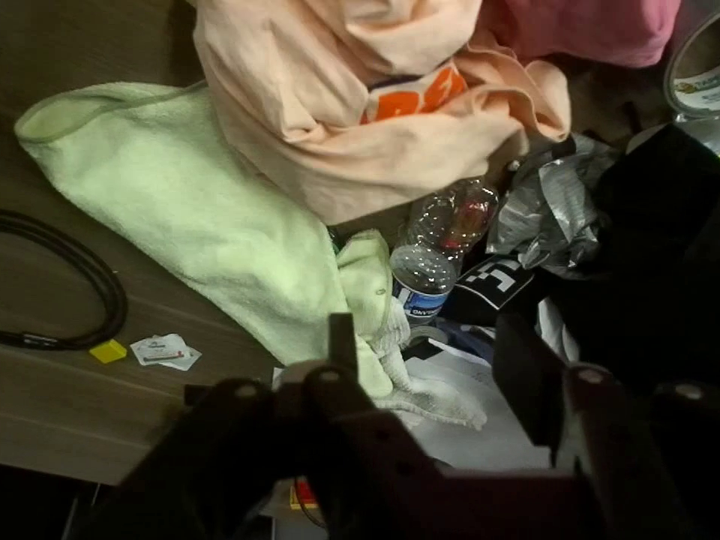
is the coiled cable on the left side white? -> No, it's black.
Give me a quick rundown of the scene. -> A cluttered wood-look surface seen past the dark gripper, with peach, pale green and pink cloths across it. A clear plastic bottle, crumpled silvery material and black items are piled to the right. A black cable, a small yellow block and some small white packets sit on the left.
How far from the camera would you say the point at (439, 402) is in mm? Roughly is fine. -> 655 millimetres
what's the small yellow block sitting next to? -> It's between the black cable and the small white packets on the wood-look surface.
